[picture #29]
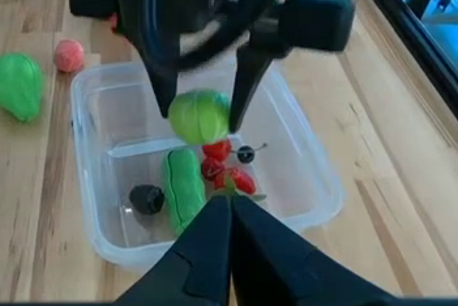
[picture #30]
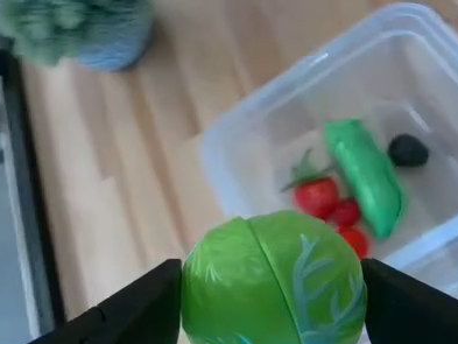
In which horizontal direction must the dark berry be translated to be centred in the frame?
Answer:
Left
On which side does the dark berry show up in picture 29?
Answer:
Left
